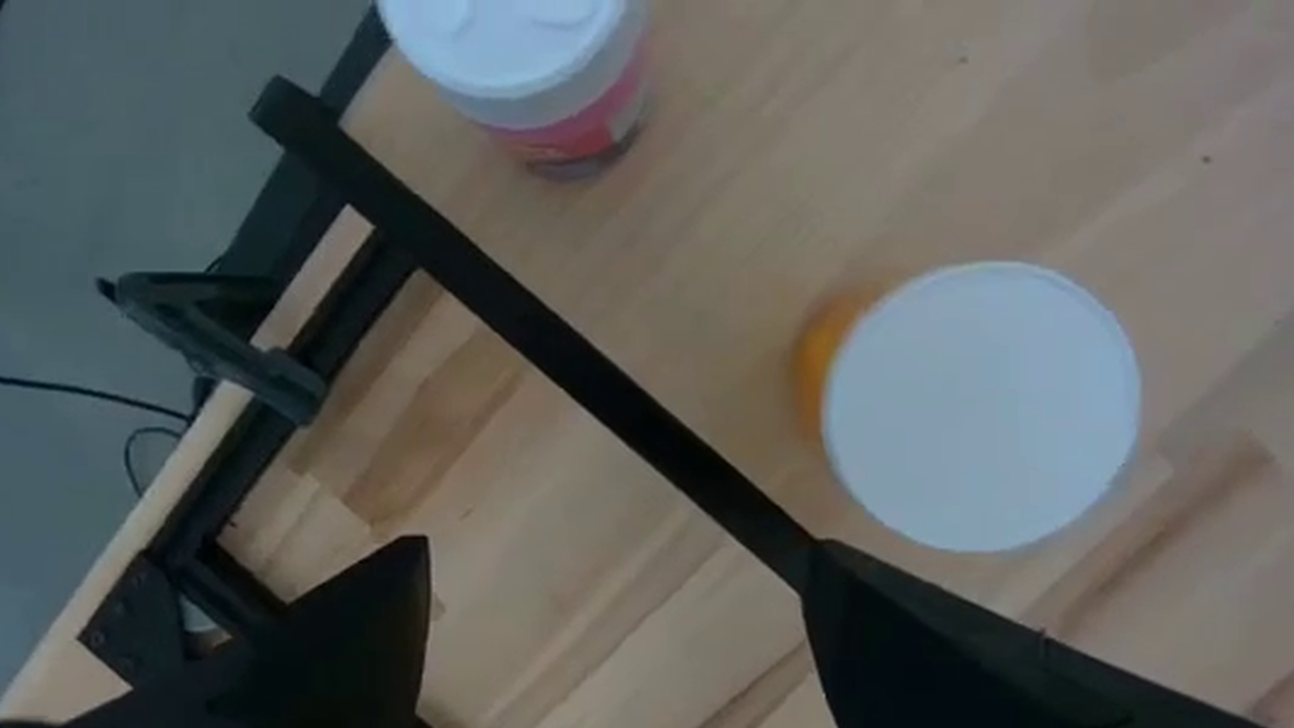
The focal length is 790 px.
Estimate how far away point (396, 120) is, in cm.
18.7
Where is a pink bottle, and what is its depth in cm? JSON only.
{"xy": [549, 86], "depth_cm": 11.1}
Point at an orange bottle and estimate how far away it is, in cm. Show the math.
Pixel: (972, 401)
Edges: (826, 455), (1134, 361)
Span in pixels = √((1134 - 826)² + (455 - 361)²) = 322 px
Physical span ≈ 4.6 cm
Distance from the camera = focal length · physical span / span in pixels = 790 · 4.6 / 322 = 11.3 cm
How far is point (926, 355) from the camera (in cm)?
11.9
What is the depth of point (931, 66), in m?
0.171
